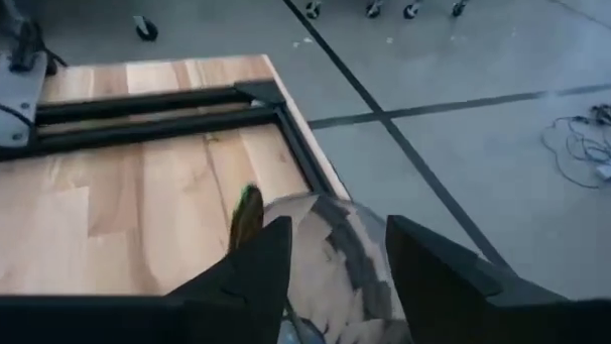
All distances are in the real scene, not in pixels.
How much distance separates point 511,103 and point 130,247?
8.025 ft

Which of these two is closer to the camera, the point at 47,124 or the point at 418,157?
the point at 47,124

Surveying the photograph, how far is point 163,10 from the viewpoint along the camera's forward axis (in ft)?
7.701

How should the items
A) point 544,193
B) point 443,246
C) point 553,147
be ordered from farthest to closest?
1. point 553,147
2. point 544,193
3. point 443,246

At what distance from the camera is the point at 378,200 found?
1426 mm

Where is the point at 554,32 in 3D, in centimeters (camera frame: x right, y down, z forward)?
(243.9, -136.5, 315.4)

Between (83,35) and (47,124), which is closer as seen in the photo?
(47,124)

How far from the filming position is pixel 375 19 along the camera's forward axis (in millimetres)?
2759

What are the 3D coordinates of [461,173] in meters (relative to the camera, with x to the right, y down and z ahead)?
(0.780, 0.005, 1.623)

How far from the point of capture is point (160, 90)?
1.549 feet

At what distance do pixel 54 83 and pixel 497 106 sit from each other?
230.2 centimetres

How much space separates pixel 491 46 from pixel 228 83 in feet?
9.599

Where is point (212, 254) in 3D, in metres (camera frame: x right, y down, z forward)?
(-0.090, 0.080, 0.314)

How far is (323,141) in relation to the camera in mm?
1634

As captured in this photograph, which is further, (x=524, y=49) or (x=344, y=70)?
(x=524, y=49)

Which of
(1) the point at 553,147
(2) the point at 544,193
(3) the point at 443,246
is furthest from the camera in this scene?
(1) the point at 553,147

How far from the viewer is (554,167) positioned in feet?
5.731

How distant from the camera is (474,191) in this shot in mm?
1549

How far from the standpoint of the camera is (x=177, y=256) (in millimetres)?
307

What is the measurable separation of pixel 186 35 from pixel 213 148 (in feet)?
6.763

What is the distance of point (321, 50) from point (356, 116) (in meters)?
0.723

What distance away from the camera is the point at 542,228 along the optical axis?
144.8 cm

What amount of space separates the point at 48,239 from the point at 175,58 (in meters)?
1.889
